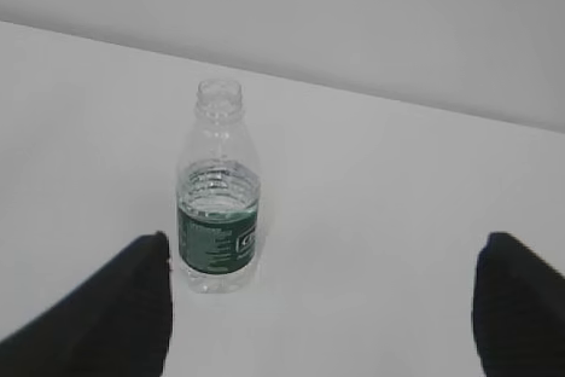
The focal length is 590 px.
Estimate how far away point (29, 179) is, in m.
0.54
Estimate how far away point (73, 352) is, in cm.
7.6
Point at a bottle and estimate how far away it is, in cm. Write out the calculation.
Pixel: (217, 172)
Opposite edges: (176, 186), (260, 186)
Size in the image = 260 - 176 = 84 px
Actual size: about 5.8 cm
Distance from the camera = focal length * actual size / size in the image = 590 * 5.8 / 84 = 40.7 cm
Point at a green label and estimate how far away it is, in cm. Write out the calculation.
Pixel: (215, 247)
Opposite edges: (179, 240), (254, 245)
Size in the image = sqrt((254 - 179)^2 + (245 - 240)^2) = 75 px
Actual size: about 5.5 cm
Distance from the camera = focal length * actual size / size in the image = 590 * 5.5 / 75 = 43.3 cm
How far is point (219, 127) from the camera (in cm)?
39.6
